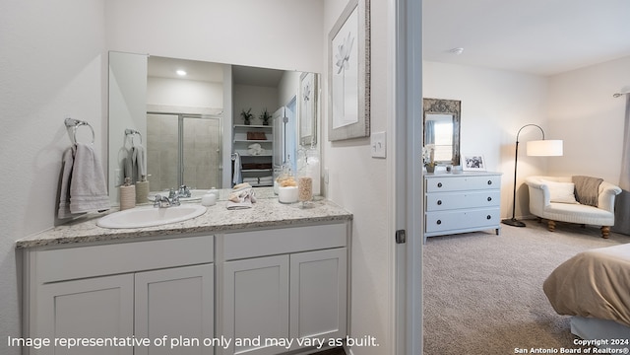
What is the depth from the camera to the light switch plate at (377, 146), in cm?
110.7
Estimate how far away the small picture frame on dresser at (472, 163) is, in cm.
389.3
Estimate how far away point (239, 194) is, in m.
1.667
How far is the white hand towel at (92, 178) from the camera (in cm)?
123.9
